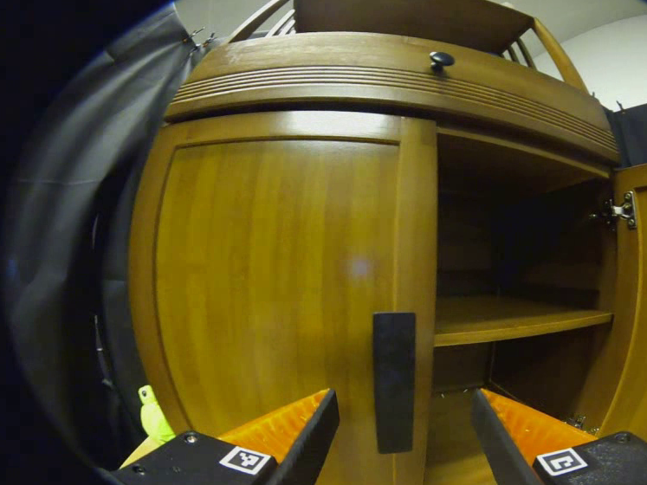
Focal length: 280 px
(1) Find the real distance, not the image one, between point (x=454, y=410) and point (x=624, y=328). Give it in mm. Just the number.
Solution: 405
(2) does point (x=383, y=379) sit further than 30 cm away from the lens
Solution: nope
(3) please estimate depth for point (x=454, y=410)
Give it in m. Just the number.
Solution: 0.43
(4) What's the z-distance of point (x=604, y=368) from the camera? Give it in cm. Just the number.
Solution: 18
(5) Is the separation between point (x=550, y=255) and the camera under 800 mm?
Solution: yep
